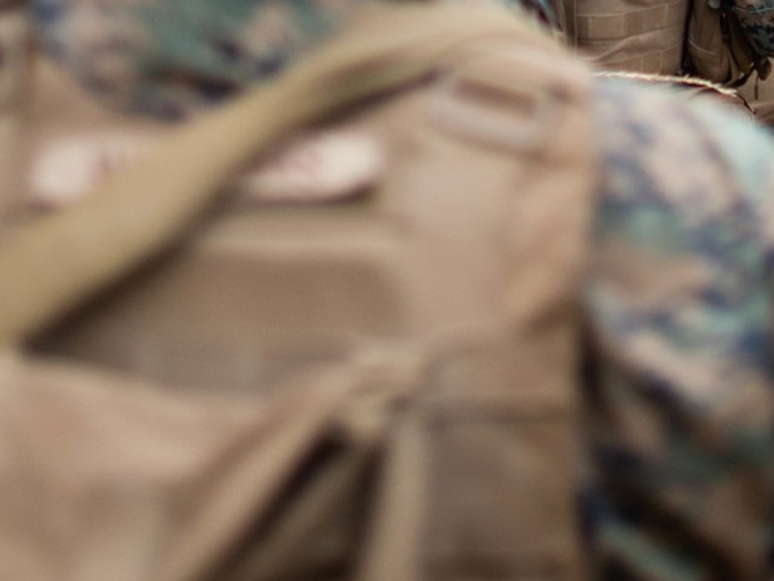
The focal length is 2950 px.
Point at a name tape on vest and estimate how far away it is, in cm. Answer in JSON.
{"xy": [261, 182], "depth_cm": 134.3}
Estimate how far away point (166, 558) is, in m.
1.28
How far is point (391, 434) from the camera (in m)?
1.30
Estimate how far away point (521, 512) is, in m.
1.33
